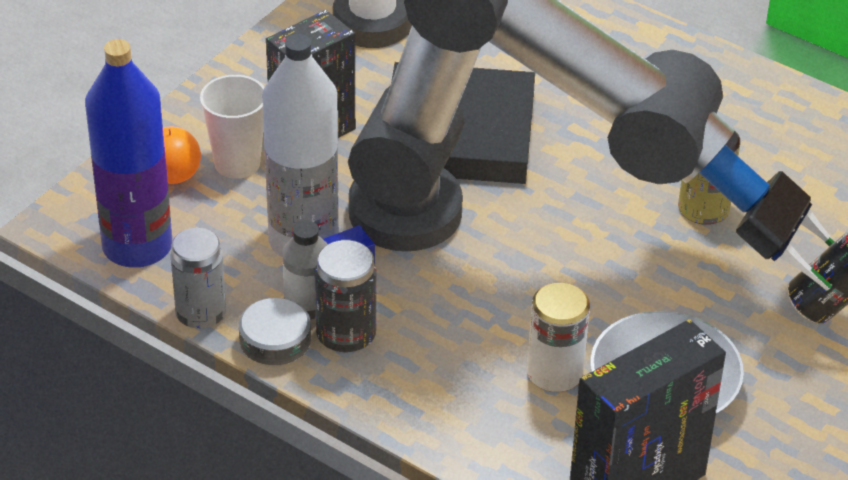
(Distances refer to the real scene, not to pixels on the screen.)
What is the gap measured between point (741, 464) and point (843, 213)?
45.4 centimetres

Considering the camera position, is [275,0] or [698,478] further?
[275,0]

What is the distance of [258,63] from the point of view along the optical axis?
2961 mm

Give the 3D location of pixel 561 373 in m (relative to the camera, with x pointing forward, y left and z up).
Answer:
(2.508, -0.159, -0.154)

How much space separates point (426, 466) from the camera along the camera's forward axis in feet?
8.04

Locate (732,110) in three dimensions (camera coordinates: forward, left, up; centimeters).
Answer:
(290.7, -41.3, 17.3)

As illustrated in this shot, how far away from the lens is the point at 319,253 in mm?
2517

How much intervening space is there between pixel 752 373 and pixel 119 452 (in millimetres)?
797

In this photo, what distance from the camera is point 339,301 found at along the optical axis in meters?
2.51

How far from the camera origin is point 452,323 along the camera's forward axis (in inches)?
102.85

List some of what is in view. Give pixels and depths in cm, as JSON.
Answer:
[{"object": "bottle", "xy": [300, 145], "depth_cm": 255.1}]

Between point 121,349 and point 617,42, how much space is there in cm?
76.2

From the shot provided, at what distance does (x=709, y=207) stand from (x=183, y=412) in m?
0.91

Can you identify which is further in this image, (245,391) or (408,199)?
(245,391)

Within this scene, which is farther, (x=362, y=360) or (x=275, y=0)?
(x=275, y=0)

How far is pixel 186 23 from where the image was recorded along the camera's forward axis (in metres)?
4.04

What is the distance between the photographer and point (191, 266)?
2.52 m

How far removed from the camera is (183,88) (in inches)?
114.95
